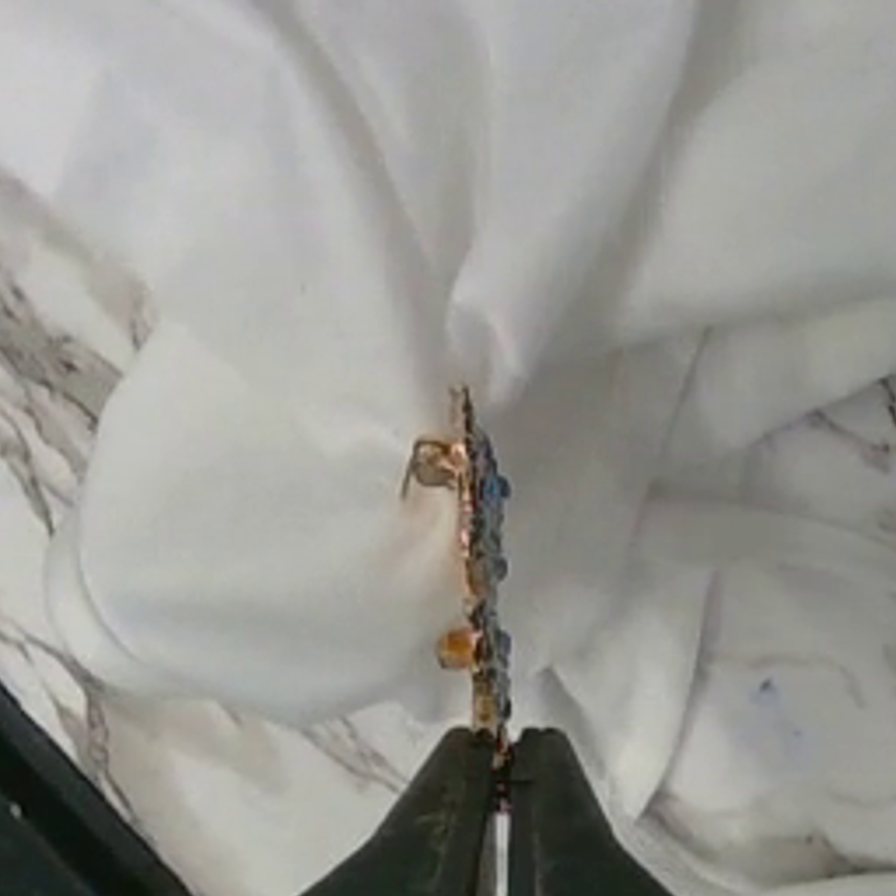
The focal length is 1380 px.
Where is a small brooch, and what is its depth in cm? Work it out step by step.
Location: (449, 463)
Edge pixels: (445, 435), (506, 733)
Span in the image = sqrt((506 - 445)^2 + (733 - 435)^2) = 304 px
Physical span ≈ 3.3 cm
Depth = focal length * physical span / span in the image = 1380 * 3.3 / 304 = 15.0 cm
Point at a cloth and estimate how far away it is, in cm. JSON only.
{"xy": [659, 89], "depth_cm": 14.0}
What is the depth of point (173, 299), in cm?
16.5
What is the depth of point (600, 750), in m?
0.214
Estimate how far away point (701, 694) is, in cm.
19.9
